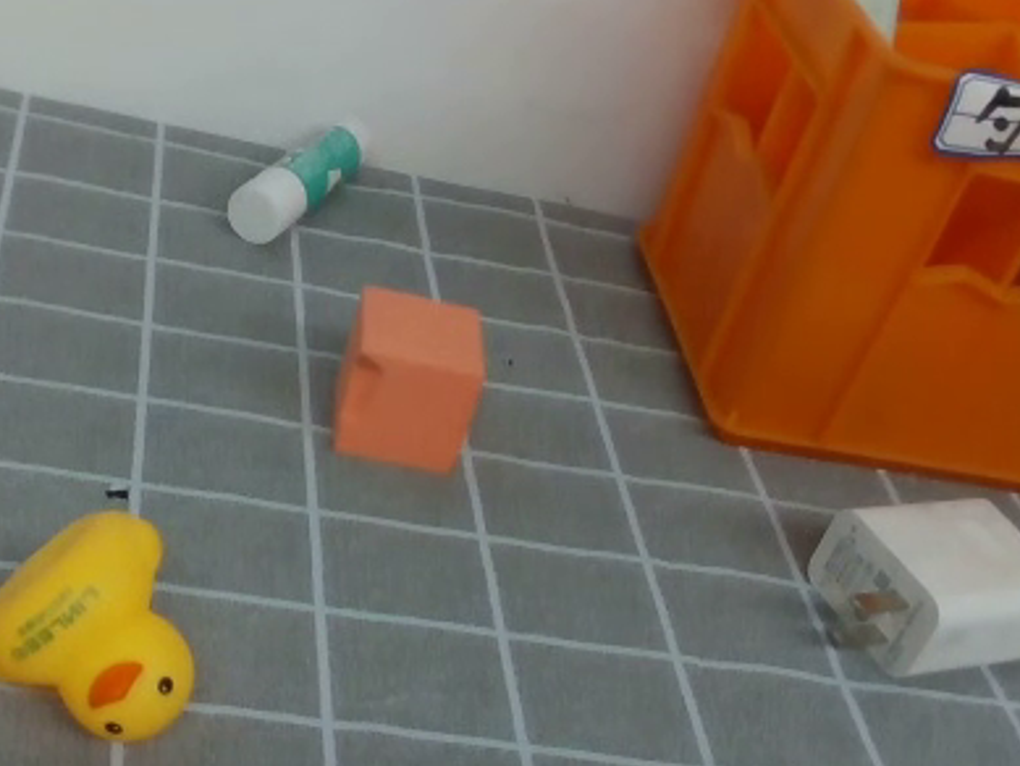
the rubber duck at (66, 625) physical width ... 4 cm.
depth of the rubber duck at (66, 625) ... 34 cm.
